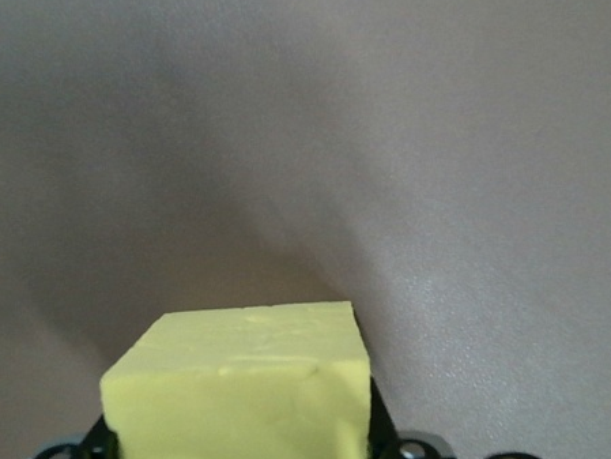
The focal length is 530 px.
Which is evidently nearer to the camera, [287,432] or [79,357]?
[287,432]

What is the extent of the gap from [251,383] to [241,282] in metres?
0.06

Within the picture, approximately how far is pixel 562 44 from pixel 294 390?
135 mm

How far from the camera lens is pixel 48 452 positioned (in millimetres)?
113

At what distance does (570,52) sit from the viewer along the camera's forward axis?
167 millimetres

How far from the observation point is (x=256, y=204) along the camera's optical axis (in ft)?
0.56

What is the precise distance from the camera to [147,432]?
12.2cm

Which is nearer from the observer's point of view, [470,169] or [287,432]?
[287,432]

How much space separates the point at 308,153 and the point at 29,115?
0.09 m

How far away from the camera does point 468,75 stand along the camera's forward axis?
0.550ft

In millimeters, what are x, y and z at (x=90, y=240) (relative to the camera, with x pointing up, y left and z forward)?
(-4, 72, 173)

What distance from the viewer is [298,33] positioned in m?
0.17

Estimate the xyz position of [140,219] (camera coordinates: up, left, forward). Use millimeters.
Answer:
(3, 54, 172)

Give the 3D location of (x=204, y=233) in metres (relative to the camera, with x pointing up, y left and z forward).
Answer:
(-0.001, 0.033, 0.172)

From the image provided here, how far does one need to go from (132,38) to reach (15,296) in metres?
0.10

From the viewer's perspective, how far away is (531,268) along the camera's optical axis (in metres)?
0.17

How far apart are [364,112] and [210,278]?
74 millimetres

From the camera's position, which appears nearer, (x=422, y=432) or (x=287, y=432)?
(x=287, y=432)

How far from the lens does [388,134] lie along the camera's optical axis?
169 mm

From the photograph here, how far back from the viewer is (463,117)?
169mm
